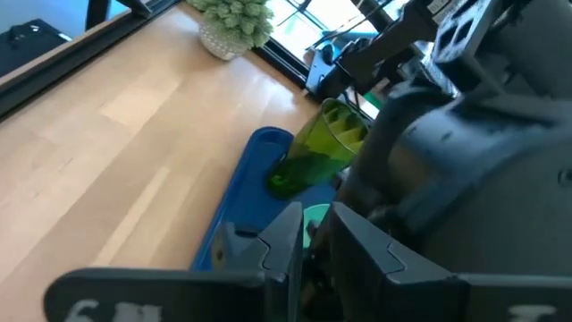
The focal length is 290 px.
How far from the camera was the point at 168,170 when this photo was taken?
368 millimetres

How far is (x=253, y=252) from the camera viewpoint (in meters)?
0.067

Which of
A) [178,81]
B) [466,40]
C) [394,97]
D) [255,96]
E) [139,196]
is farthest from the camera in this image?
[255,96]

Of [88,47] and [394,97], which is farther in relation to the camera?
[88,47]

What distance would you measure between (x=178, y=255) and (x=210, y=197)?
8.7 centimetres

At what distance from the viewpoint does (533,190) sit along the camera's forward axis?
8.9 cm

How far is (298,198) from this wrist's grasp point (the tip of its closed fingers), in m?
0.363

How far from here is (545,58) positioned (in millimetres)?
140

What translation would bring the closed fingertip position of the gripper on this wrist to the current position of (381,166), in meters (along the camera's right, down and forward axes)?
(0.042, -0.017, 0.052)

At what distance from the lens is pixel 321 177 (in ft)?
1.317

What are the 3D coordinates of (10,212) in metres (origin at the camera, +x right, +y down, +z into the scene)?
(-0.247, 0.043, 0.255)

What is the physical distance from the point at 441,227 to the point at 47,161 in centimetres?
35.6

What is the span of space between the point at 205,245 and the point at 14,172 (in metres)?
0.193

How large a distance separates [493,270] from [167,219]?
0.320m

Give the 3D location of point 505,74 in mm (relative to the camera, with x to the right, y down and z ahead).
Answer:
(108, -44, 143)

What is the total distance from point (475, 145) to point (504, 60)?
3.01 inches

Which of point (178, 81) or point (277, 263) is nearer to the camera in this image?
point (277, 263)

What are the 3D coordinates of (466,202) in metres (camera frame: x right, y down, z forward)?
(0.056, 0.012, 0.091)

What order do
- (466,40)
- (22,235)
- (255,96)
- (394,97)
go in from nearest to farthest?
(466,40)
(394,97)
(22,235)
(255,96)

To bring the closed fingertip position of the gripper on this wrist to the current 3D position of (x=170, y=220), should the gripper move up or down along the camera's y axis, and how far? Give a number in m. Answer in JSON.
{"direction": "down", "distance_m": 0.047}

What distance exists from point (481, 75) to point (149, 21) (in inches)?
20.39

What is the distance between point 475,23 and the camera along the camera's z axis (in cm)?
13.3

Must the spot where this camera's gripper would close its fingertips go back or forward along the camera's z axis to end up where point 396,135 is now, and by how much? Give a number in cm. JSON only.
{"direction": "forward", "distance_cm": 4.7}

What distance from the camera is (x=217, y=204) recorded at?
0.386 m

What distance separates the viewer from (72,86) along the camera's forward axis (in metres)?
0.346

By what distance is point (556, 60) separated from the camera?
0.461 ft

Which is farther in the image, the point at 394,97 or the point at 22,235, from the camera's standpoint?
the point at 22,235
